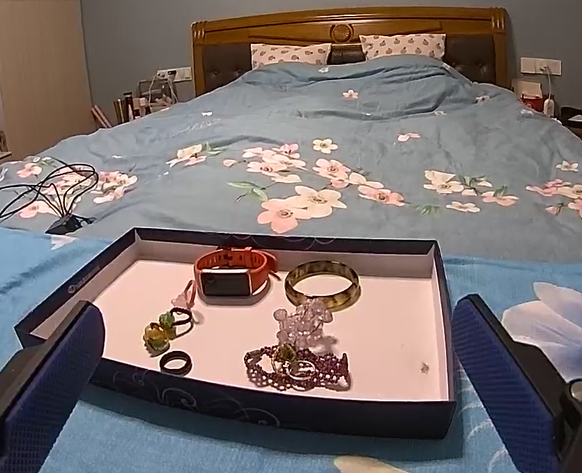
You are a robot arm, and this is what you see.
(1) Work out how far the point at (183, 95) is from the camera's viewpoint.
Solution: 2.558 m
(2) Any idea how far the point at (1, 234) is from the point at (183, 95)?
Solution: 2.271 m
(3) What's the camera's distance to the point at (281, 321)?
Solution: 0.306 m
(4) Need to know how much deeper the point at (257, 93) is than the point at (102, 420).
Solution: 1.583 m
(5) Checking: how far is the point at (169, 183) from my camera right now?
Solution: 0.769 m
